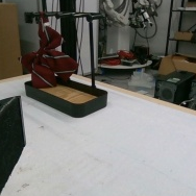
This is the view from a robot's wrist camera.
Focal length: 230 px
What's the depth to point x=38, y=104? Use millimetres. 499 mm
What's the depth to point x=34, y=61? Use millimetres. 558 mm
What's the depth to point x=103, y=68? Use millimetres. 3100 mm
